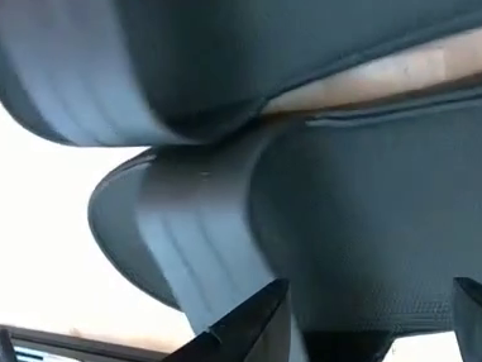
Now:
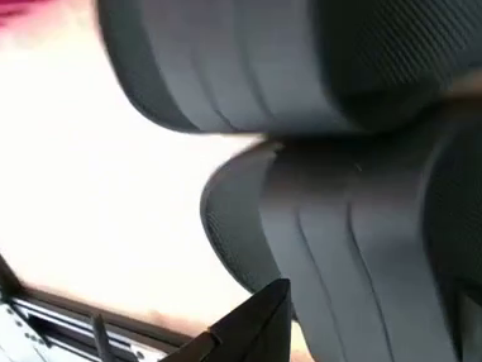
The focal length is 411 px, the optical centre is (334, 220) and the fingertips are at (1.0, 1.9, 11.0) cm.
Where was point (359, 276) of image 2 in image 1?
[223, 274]
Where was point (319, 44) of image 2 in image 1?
[137, 76]
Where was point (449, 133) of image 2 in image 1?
[265, 142]
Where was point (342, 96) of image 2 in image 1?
[168, 116]
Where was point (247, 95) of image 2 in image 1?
[96, 116]
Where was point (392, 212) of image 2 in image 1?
[228, 209]
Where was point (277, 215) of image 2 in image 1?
[151, 220]
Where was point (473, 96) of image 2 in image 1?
[288, 112]
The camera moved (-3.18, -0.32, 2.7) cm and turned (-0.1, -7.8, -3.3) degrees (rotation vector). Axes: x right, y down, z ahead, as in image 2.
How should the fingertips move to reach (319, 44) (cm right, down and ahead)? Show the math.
In image 1: (137, 76)
Lens distortion: small
Corrected for the turn = (137, 76) rotated by (0.1, 7.8, 3.3) degrees = (210, 74)
Shift in x = 210 - 319 = -109 px
Pixels from centre = 210 - 334 = -124 px
Depth = (focal length * move right - pixels from centre * move ahead) / shift = (411 * (-3.18) - (-124) * 2.7) / (-109) = (-1306.98 - (-334.8)) / (-109) = -972.18 / (-109) = 8.9 cm
Right of the camera = (x - centre x) * depth / focal length = (319 - 334) * 8.9 / 411 = -0.3 cm
Down from the camera = (y - centre y) * depth / focal length = (44 - 220) * 8.9 / 411 = -3.8 cm
From the fingertips = (right, down, depth) - fingertips = (-0.3, -3.8, 8.9) - (1.0, 1.9, 11.0) = (-1.3, -5.7, -2.1) cm
Between the fingers? no
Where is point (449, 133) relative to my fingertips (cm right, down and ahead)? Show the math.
In image 1: (265, 142)
Lens distortion: small
Corrected for the turn = (265, 142) rotated by (0.1, 7.8, 3.3) degrees = (326, 140)
Shift in x = 326 - 449 = -123 px
Pixels from centre = 326 - 334 = -8 px
Depth = (focal length * move right - pixels from centre * move ahead) / shift = (411 * (-3.18) - (-8) * 2.7) / (-123) = (-1306.98 - (-21.6)) / (-123) = -1285.38 / (-123) = 10.5 cm
Right of the camera = (x - centre x) * depth / focal length = (449 - 334) * 10.5 / 411 = 2.9 cm
Down from the camera = (y - centre y) * depth / focal length = (133 - 220) * 10.5 / 411 = -2.2 cm
From the fingertips = (right, down, depth) - fingertips = (2.9, -2.2, 10.5) - (1.0, 1.9, 11.0) = (1.9, -4.1, -0.5) cm
Between the fingers? no
